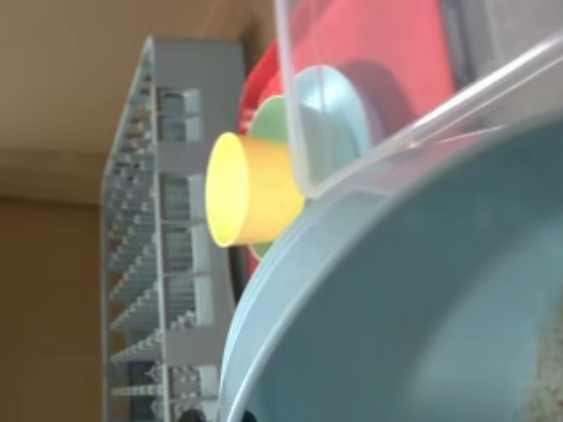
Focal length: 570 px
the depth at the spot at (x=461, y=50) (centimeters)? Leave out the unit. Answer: 29.8
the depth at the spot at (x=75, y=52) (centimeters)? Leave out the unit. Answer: 81.0
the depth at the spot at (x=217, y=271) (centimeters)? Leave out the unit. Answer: 54.5
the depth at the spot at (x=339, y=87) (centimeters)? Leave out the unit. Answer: 39.2
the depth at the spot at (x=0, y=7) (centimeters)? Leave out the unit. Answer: 69.8
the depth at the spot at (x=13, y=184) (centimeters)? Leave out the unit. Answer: 111.5
